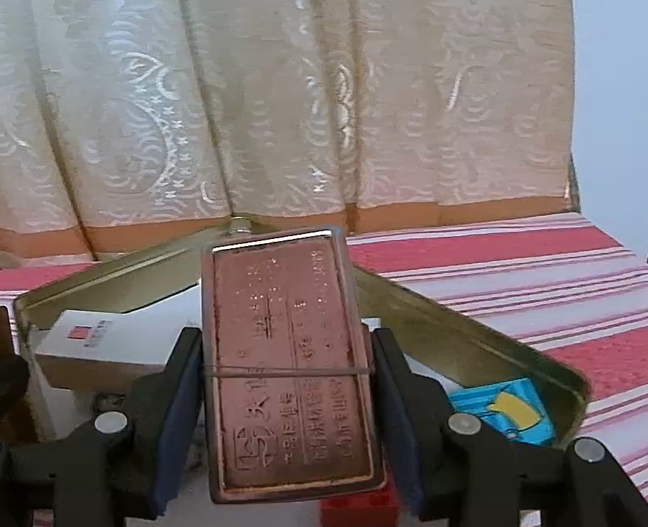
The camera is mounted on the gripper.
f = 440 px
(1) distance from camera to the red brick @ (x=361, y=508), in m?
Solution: 0.151 m.
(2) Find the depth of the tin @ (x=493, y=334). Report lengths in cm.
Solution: 20.3 cm.
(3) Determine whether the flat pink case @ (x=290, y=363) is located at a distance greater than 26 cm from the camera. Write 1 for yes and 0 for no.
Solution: 0
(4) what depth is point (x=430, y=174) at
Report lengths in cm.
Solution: 40.3 cm.
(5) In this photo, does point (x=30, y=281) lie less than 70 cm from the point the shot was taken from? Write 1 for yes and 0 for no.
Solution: 1
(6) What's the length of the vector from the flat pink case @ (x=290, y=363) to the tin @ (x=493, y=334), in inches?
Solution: 5.2 in.
